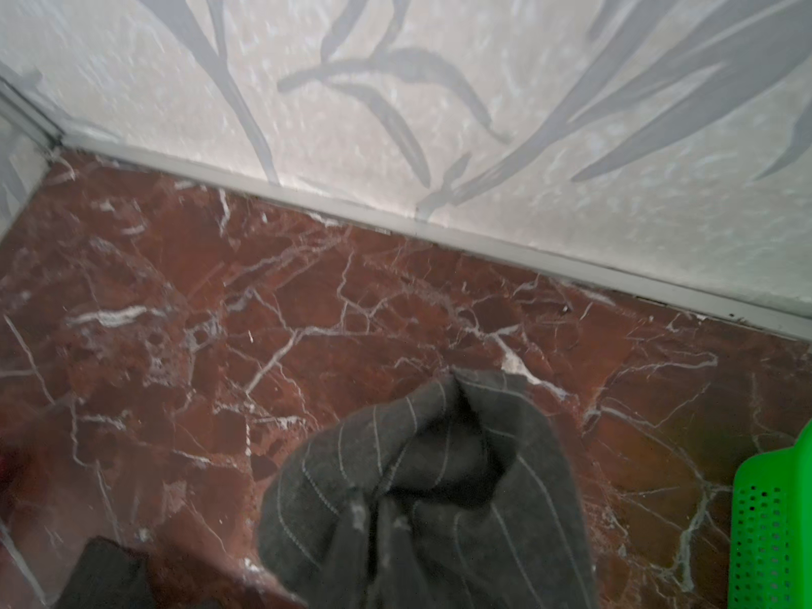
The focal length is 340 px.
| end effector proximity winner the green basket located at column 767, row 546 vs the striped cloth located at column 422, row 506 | The striped cloth |
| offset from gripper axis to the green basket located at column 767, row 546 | Right 28.9 cm and down 16.6 cm |
